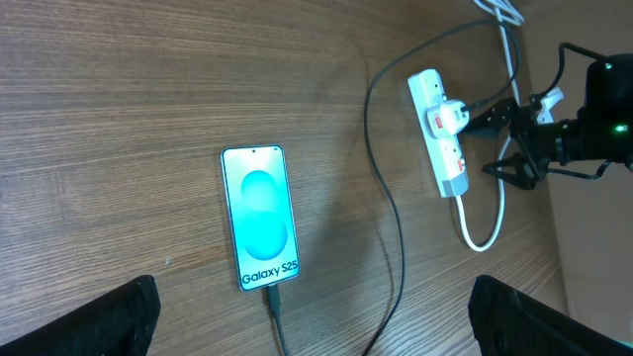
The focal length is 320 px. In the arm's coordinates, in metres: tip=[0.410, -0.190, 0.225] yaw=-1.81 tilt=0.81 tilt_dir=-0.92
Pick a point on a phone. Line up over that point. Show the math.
Phone: pixel (253, 164)
Where the gripper would land: (171, 245)
Offset right in the picture ~ 0.073 m
Offset up in the picture ~ 0.083 m
Picture right, in the arm's axes = (cos(yaw), sin(yaw)) = (cos(-1.81), sin(-1.81)) = (-0.237, -0.972)
Picture up, in the arm's axes = (-sin(yaw), cos(yaw)) = (0.972, -0.237)
Move = offset right * picture right + offset up * picture up = 0.073 * (-0.237, -0.972) + 0.083 * (0.972, -0.237) = (0.063, -0.091) m
New position = tip + move = (0.410, -0.190) + (0.063, -0.091) = (0.473, -0.281) m
Length of the move = sqrt(0.063**2 + (-0.091)**2) = 0.111 m
Lined up already (within 0.02 m)? 0.111 >= 0.02, so no
